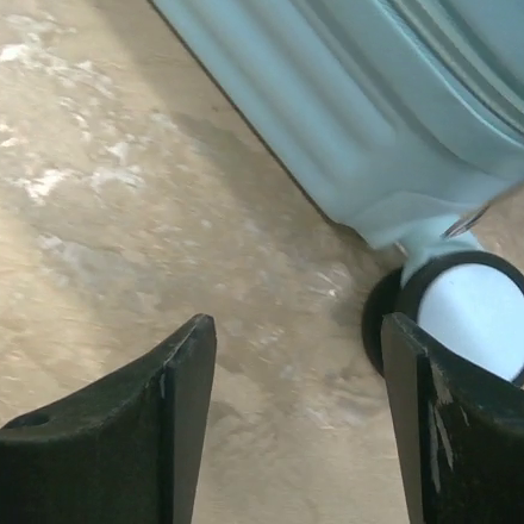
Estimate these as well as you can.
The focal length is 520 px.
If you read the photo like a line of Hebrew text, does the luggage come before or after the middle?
Before

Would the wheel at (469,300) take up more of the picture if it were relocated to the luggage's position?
Yes

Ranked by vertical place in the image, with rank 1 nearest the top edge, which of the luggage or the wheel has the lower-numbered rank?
The luggage

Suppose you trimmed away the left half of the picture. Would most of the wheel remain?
Yes

